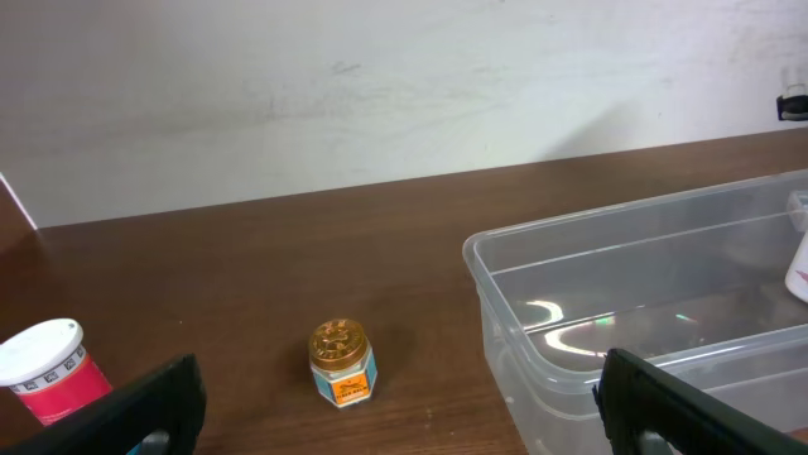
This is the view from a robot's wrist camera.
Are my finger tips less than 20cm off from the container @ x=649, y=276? No.
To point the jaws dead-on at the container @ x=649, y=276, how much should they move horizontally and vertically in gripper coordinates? 19.4cm to the right, 10.4cm down.
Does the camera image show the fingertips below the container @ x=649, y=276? Yes.
